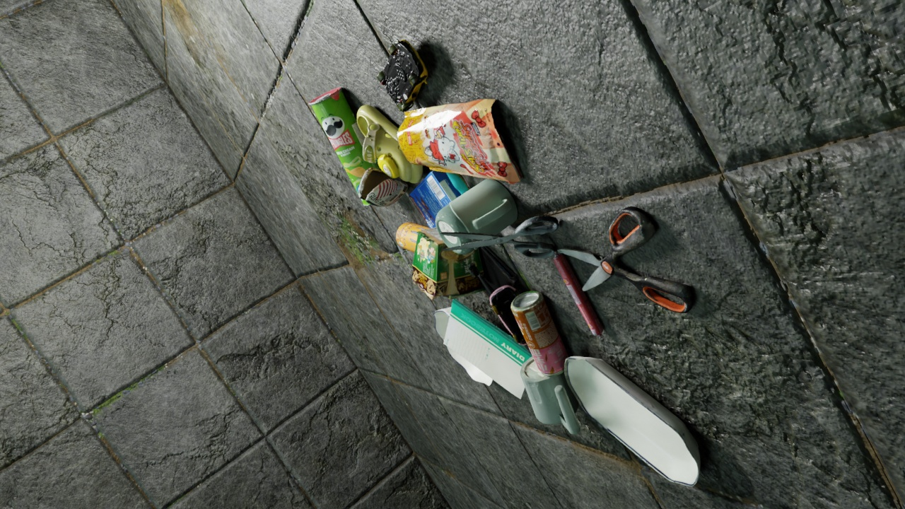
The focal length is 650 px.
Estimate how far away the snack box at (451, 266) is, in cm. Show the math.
Edges: (412, 266), (480, 266)
Physical size across the view ≈ 12.5 cm
Size in pixels = 480 − 412 = 68 px
Depth = focal length × physical size / size in pixels = 650 × 12.5 / 68 = 119.5 cm
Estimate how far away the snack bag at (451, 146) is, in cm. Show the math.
Edges: (404, 113), (519, 181)
Physical size across the view ≈ 19.9 cm
Size in pixels = √((519 − 404)² + (181 − 113)²) = 134 px
Depth = focal length × physical size / size in pixels = 650 × 19.9 / 134 = 96.5 cm
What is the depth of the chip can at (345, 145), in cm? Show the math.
Edges: (312, 99), (357, 189)
Physical size across the view ≈ 20.4 cm
Size in pixels = √((357 − 312)² + (189 − 99)²) = 101 px
Depth = focal length × physical size / size in pixels = 650 × 20.4 / 101 = 131.3 cm
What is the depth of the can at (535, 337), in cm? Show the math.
Edges: (523, 292), (557, 373)
Physical size across the view ≈ 14.9 cm
Size in pixels = √((557 − 523)² + (373 − 292)²) = 88 px
Depth = focal length × physical size / size in pixels = 650 × 14.9 / 88 = 110.1 cm
